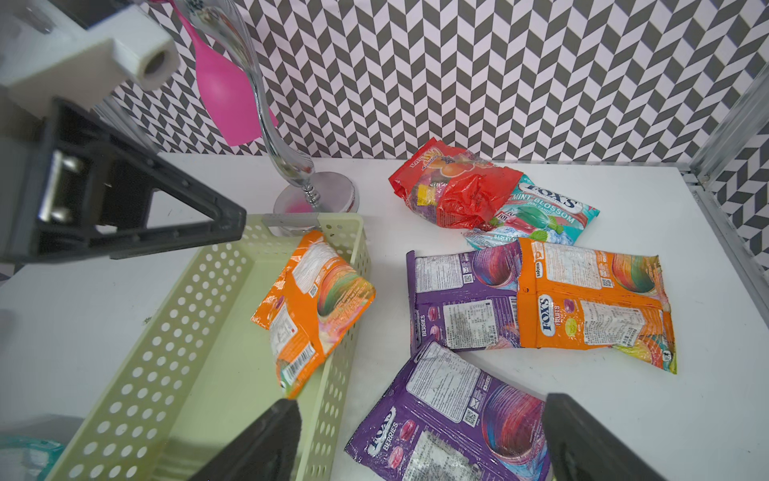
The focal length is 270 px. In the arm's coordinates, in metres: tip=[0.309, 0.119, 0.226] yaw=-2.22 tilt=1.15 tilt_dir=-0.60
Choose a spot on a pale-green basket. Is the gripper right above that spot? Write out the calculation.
Pale-green basket: at (166, 341)
Spot straight below the gripper: (423, 454)
Offset right in the image ≈ -0.278 m
Offset up in the image ≈ 0.089 m
Image right, in the arm's axes = (cos(yaw), sin(yaw)) = (cos(-2.22), sin(-2.22)) = (-0.605, -0.797)
Image up, in the arm's axes = (-sin(yaw), cos(yaw)) = (0.797, -0.605)
Move = offset right × image right + offset up × image up = -0.278 × (-0.605, -0.797) + 0.089 × (0.797, -0.605) = (0.239, 0.168) m
Target = tip + move = (0.309, 0.119) + (0.239, 0.168) = (0.548, 0.287) m
Length of the move = √(0.239² + 0.168²) = 0.292 m
Lined up (within 0.02 m)? 0.292 ≥ 0.02, so no
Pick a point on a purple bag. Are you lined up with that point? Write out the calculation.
Purple bag: at (453, 420)
Spot straight below the gripper: (423, 454)
Offset right in the image ≈ 0.031 m
Offset up in the image ≈ 0.026 m
Image right, in the arm's axes = (cos(yaw), sin(yaw)) = (cos(-2.22), sin(-2.22)) = (-0.605, -0.797)
Image up, in the arm's axes = (-sin(yaw), cos(yaw)) = (0.797, -0.605)
Move = offset right × image right + offset up × image up = 0.031 × (-0.605, -0.797) + 0.026 × (0.797, -0.605) = (0.002, -0.040) m
Target = tip + move = (0.309, 0.119) + (0.002, -0.040) = (0.311, 0.079) m
Length of the move = √(0.002² + (-0.040)²) = 0.040 m
Lined up (within 0.02 m)? 0.040 ≥ 0.02, so no
